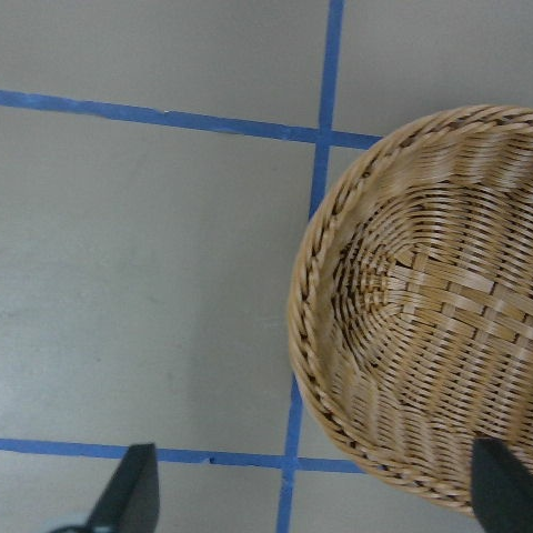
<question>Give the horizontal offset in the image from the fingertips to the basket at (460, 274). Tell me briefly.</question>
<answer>Should be 12 cm to the right.</answer>
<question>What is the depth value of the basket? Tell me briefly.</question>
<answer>Estimated at 36 cm.</answer>
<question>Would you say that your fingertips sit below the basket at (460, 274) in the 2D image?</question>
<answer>Yes.</answer>
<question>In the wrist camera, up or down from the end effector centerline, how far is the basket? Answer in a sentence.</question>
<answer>Offset is 3 cm up.</answer>
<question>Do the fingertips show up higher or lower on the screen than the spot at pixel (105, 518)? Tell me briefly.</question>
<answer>The fingertips are higher in the photo.</answer>
